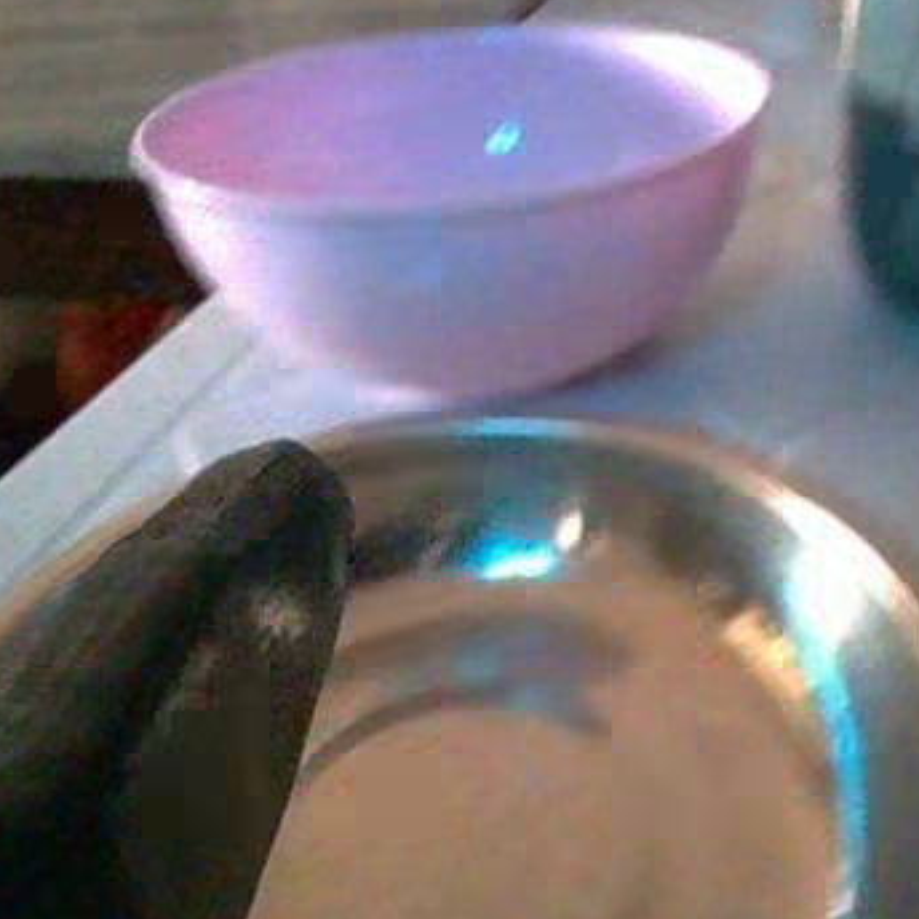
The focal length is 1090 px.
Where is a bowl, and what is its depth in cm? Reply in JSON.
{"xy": [378, 260], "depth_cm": 20.6}
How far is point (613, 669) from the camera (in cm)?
18.0
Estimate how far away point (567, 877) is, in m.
0.15
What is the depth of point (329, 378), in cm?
27.1
